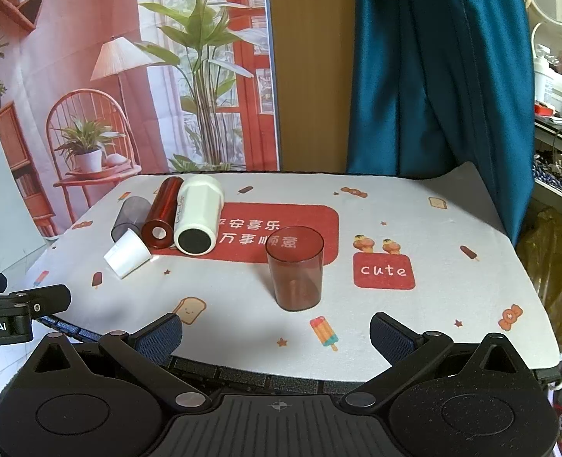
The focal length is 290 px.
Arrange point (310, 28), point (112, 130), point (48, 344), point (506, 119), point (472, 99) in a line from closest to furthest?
point (48, 344) < point (506, 119) < point (472, 99) < point (310, 28) < point (112, 130)

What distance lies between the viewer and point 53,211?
1019 mm

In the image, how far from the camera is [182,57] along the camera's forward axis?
729 millimetres

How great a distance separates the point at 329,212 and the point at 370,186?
14.7 cm

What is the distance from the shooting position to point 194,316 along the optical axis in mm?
365

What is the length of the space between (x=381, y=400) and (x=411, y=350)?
0.144 ft

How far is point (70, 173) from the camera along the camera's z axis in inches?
36.58

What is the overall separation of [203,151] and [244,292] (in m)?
0.66

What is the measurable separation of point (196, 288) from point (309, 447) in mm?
392

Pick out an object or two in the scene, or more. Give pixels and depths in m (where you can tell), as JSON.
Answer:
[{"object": "grey see-through cup", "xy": [130, 218]}, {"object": "large white cup", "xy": [197, 219], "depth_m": 0.435}, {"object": "brown see-through cup", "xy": [295, 273]}, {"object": "red metallic tumbler", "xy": [163, 218], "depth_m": 0.476}, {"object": "small white paper cup", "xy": [128, 253], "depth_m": 0.417}, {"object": "blue curtain", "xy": [425, 72], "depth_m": 0.440}]

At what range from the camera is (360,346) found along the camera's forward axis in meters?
0.31

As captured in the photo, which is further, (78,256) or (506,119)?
(78,256)

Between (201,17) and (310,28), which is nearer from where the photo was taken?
(310,28)

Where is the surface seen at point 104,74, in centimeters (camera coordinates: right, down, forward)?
(-57.4, -52.0, 72.6)

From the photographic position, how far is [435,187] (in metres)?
0.61

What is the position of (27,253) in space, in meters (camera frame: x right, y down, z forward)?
(-1.572, 0.124, 1.277)

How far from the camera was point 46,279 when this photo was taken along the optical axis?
429 millimetres

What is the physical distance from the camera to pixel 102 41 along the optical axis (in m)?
0.66
